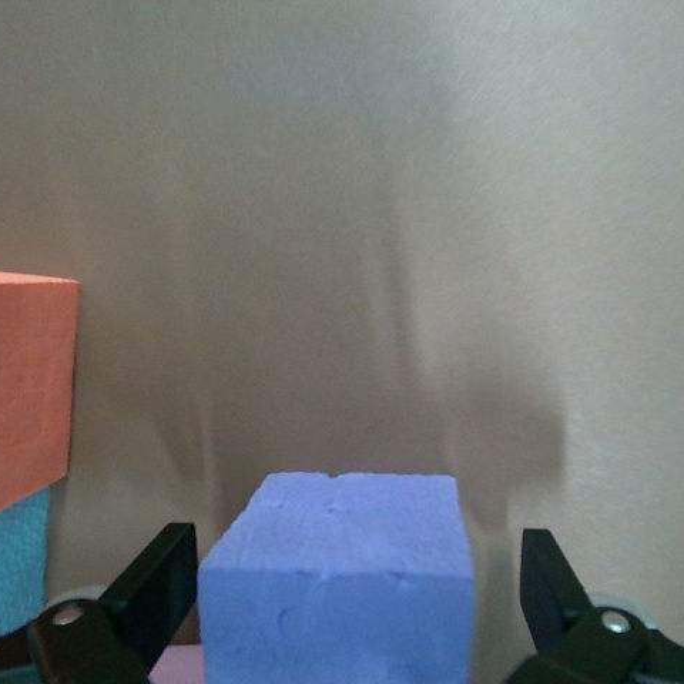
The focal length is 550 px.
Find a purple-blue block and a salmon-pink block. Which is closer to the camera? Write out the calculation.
Purple-blue block: at (338, 583), depth ≈ 10.7 cm
Salmon-pink block: at (6, 327), depth ≈ 13.8 cm
Comparison: 10.7 < 13.8
Answer: purple-blue block
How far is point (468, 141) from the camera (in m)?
0.16
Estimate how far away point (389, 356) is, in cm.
16.4
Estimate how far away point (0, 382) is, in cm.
13.8
